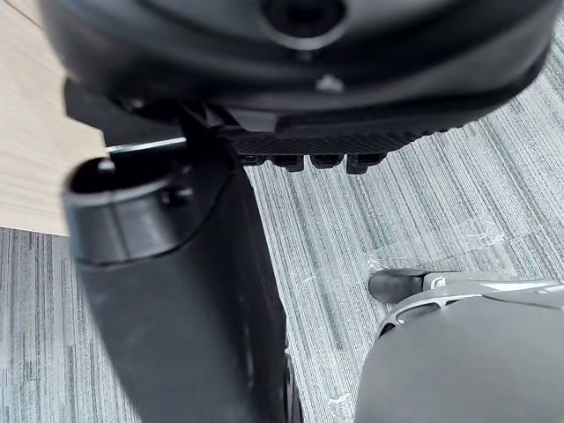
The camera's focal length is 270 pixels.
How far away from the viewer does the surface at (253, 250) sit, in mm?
Approximately 64mm
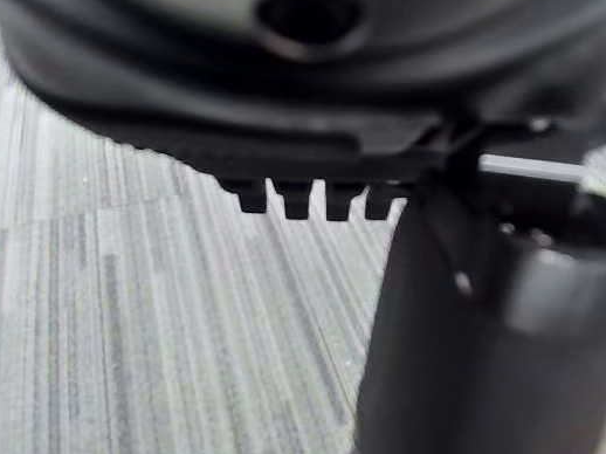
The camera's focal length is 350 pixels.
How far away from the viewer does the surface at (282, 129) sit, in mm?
Approximately 47mm
